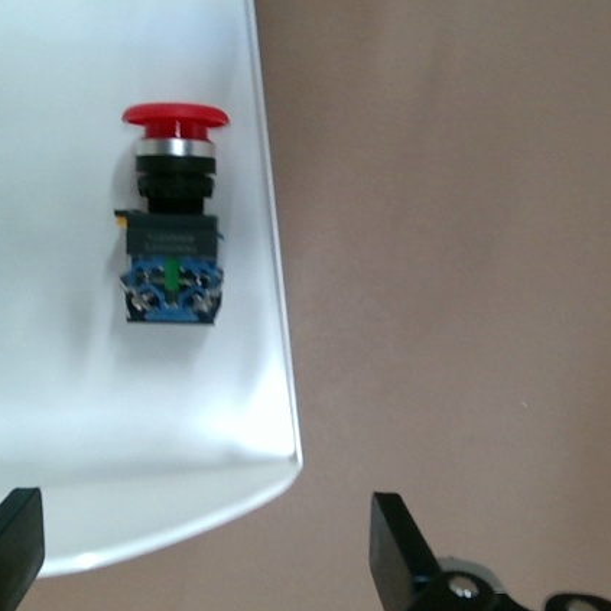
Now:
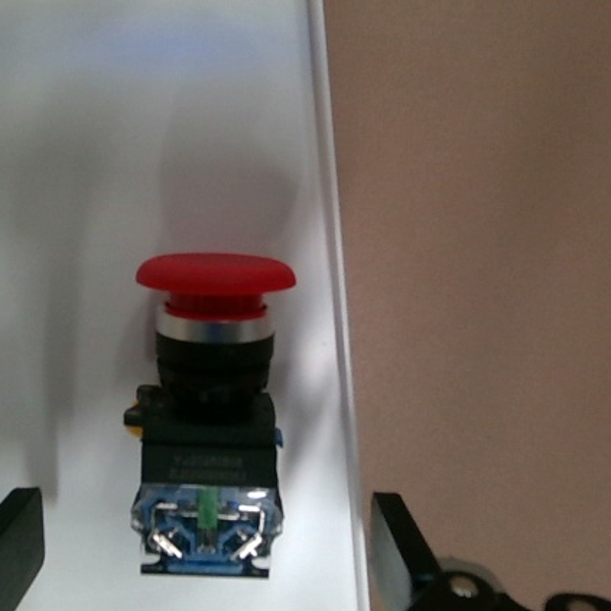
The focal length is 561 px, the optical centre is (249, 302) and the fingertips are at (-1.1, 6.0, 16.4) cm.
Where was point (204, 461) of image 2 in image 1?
[168, 239]
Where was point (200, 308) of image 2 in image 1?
[164, 131]
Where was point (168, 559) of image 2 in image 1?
[146, 313]
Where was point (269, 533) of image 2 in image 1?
[214, 294]
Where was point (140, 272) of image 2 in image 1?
[124, 114]
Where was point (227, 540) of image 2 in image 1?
[186, 299]
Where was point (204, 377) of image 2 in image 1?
[167, 178]
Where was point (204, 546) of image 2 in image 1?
[170, 304]
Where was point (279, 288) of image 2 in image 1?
[219, 124]
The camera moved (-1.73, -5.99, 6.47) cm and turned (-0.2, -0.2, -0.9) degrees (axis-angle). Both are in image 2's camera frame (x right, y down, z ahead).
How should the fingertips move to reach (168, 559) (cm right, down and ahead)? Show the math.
Match in image 1: (146, 313)
Lens distortion: small
With the camera's turn undone = (146, 313) rotated by (0.2, 0.2, 0.9) degrees = (148, 309)
Parallax in y = 309 − 559 = -250 px
Pixels from centre = 309 − 302 = 7 px
Depth = (focal length × move down − pixels from centre × move ahead) / parallax = (561 × (-5.99) − 7 × 6.47) / (-250) = (-3360.39 − 45.29) / (-250) = -3405.68 / (-250) = 13.6 cm
Right of the camera = (x − centre x) × depth / focal length = (168 − 249) × 13.6 / 561 = -2.0 cm
Down from the camera = (y − centre y) × depth / focal length = (559 − 302) × 13.6 / 561 = 6.2 cm
Offset = (right, down, depth) − fingertips = (-2.0, 6.2, 13.6) − (-1.1, 6.0, 16.4) = (-0.9, 0.2, -2.8) cm
Would the fingertips close on that exact spot? maybe
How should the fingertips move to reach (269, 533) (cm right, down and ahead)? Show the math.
Match in image 1: (214, 294)
Lens distortion: small
With the camera's turn undone = (214, 294) rotated by (0.2, 0.2, 0.9) degrees = (216, 292)
Parallax in y = 292 − 533 = -241 px
Pixels from centre = 292 − 302 = -10 px
Depth = (focal length × move down − pixels from centre × move ahead) / parallax = (561 × (-5.99) − (-10) × 6.47) / (-241) = (-3360.39 − (-64.7)) / (-241) = -3295.69 / (-241) = 13.7 cm
Right of the camera = (x − centre x) × depth / focal length = (269 − 249) × 13.7 / 561 = 0.5 cm
Down from the camera = (y − centre y) × depth / focal length = (533 − 302) × 13.7 / 561 = 5.6 cm
Offset = (right, down, depth) − fingertips = (0.5, 5.6, 13.7) − (-1.1, 6.0, 16.4) = (1.6, -0.4, -2.7) cm
Would the fingertips close on that exact spot? maybe
